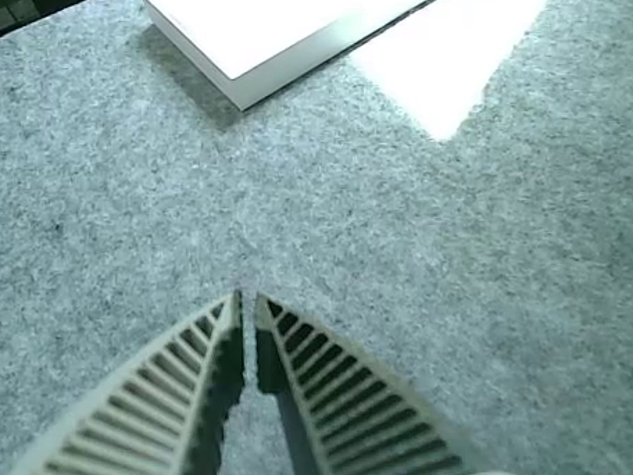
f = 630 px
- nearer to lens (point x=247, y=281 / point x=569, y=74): point x=247, y=281
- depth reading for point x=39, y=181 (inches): 11.7
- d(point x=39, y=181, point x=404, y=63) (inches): 7.4
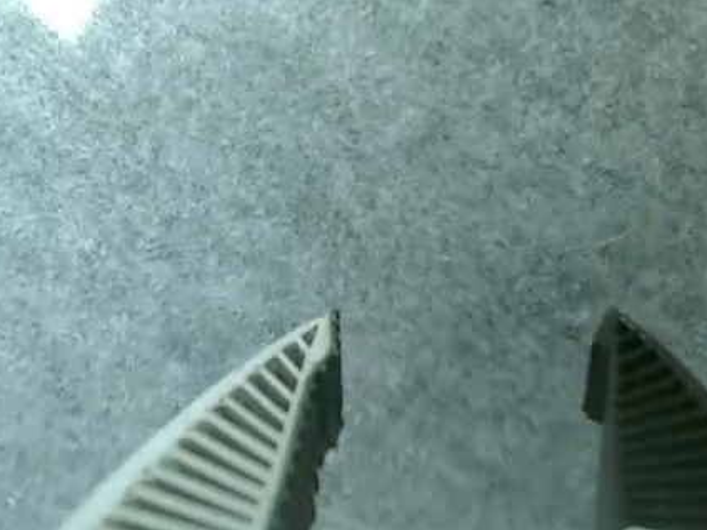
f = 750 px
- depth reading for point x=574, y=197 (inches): 9.7
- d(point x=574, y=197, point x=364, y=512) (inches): 4.8
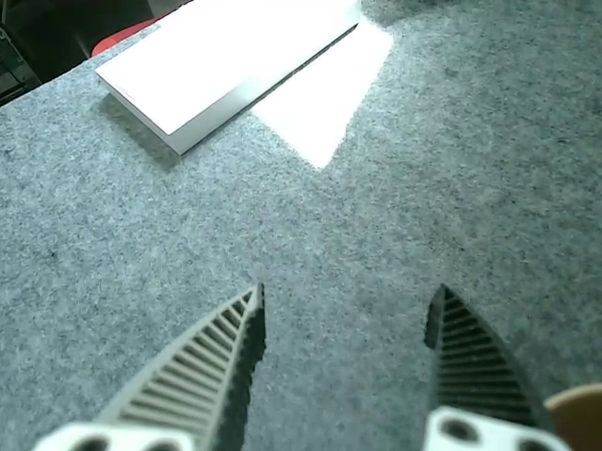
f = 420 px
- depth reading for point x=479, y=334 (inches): 4.1
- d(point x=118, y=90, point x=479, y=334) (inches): 11.6
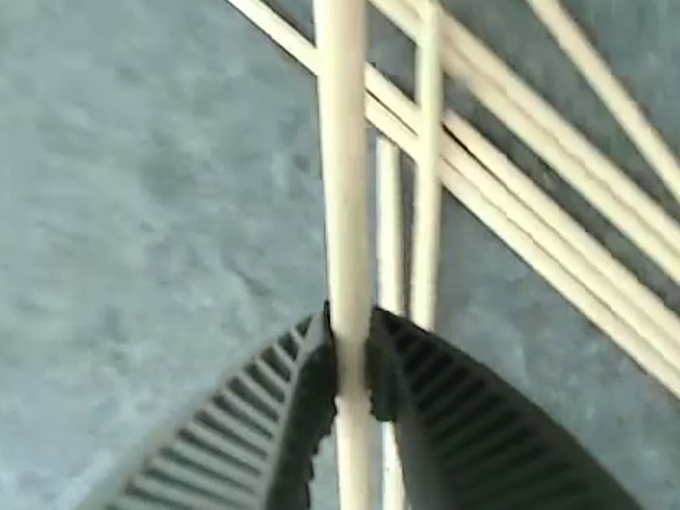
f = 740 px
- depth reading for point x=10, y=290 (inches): 9.0
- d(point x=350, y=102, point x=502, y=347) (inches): 5.2
